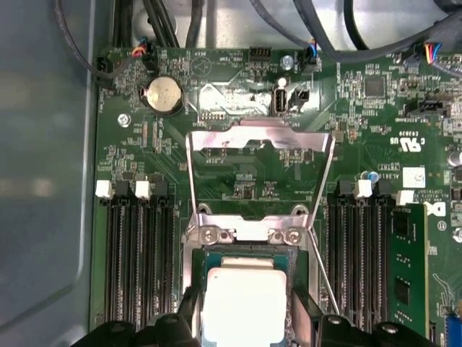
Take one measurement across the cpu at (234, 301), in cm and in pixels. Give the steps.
Physical span: about 4.3 cm
Edge pixels: (203, 301), (286, 301)
Apparent span = 286 - 203 = 83 px
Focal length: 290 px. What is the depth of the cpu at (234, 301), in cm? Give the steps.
Depth = focal length * physical span / apparent span = 290 * 4.3 / 83 = 15.0 cm
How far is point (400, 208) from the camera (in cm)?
14.8
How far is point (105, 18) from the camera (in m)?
0.176
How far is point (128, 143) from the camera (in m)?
0.166
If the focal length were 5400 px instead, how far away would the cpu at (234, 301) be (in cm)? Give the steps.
Depth = focal length * physical span / apparent span = 5400 * 4.3 / 83 = 279.8 cm
